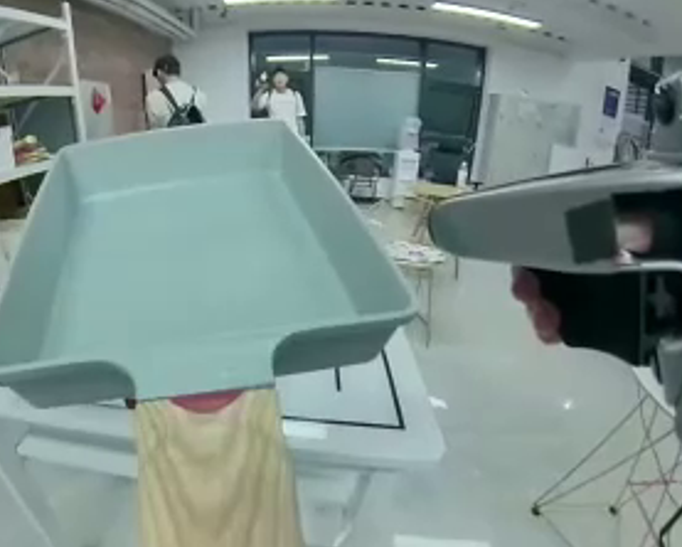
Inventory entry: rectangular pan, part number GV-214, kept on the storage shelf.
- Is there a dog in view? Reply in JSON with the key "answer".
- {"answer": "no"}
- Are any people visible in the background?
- Yes, two people.
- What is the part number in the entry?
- GV-214
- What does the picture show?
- A pale teal rectangular pan with a wood-look handle is close to the camera in a bright indoor room, with a gripper-like device on the right and two people in the background.
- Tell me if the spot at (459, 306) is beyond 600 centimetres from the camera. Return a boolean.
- false
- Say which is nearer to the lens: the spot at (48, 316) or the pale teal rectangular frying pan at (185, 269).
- the spot at (48, 316)
